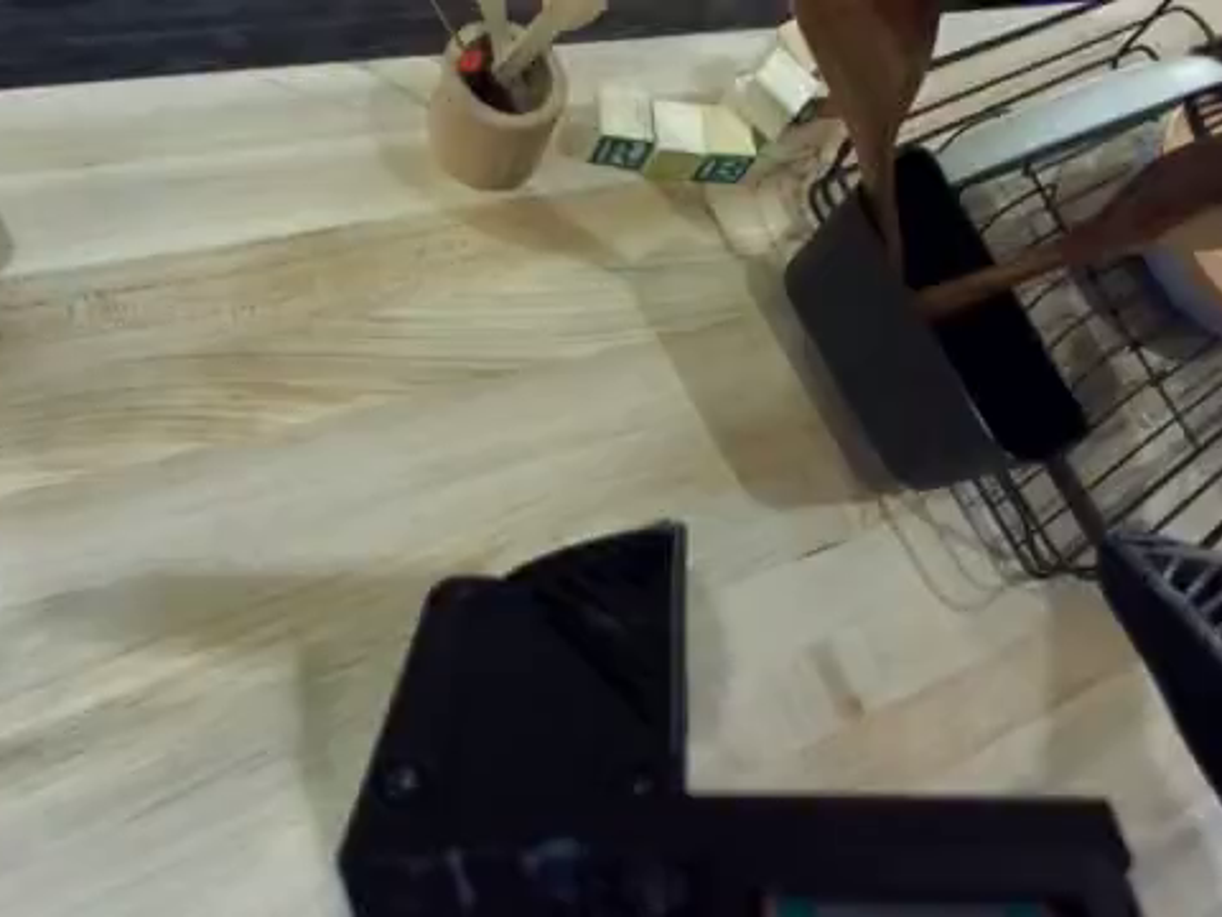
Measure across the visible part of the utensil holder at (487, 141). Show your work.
Actual size ≈ 5.7 cm
Edge pixels: (435, 89), (552, 135)
Apparent size = √((552 - 435)² + (135 - 89)²) = 126 px
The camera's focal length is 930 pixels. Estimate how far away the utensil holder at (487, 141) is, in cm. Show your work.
Distance from the camera = focal length · actual size / apparent size = 930 · 5.7 / 126 = 42.1 cm
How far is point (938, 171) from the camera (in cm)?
43.6
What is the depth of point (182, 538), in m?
0.393
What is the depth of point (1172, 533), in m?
0.612
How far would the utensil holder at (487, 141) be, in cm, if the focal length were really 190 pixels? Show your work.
Distance from the camera = focal length · actual size / apparent size = 190 · 5.7 / 126 = 8.6 cm
